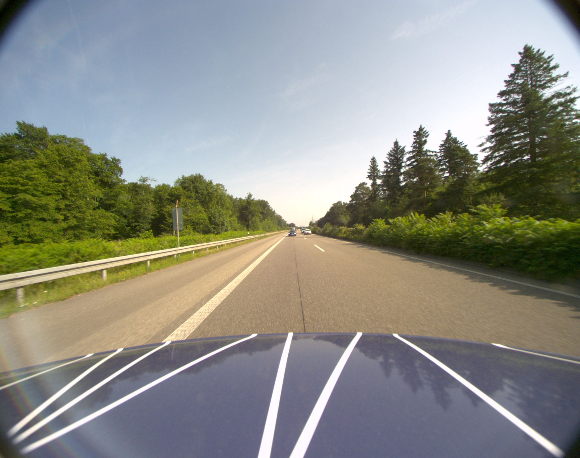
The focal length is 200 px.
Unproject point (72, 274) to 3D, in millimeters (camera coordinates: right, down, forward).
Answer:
(-5989, 1173, 5582)

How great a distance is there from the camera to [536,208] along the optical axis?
89.5 ft

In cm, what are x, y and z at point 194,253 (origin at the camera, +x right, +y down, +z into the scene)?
(-612, 138, 1286)

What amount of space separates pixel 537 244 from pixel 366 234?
49.9ft

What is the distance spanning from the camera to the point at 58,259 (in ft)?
20.7

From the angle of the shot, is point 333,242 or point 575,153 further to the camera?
point 575,153

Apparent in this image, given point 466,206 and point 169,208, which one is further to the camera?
point 169,208

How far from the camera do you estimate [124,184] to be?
2074 inches

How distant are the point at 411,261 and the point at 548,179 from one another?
34761 millimetres

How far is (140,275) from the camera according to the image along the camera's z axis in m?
7.52

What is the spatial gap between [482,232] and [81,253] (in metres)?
14.4

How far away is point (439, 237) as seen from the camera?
9894 mm

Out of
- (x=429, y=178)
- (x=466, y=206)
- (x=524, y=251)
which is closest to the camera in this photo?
(x=524, y=251)

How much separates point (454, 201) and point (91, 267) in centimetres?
5540

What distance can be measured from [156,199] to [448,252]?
219ft

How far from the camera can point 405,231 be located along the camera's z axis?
13409mm

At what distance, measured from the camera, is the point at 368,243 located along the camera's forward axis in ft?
58.4

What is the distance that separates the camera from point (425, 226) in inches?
450

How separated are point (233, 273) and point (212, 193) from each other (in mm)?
63272

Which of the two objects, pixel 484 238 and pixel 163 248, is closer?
pixel 484 238

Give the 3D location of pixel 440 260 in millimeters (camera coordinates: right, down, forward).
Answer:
(6737, 1302, 9195)

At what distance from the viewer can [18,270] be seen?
521cm

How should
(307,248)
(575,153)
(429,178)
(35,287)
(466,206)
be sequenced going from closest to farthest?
(35,287) < (307,248) < (575,153) < (466,206) < (429,178)
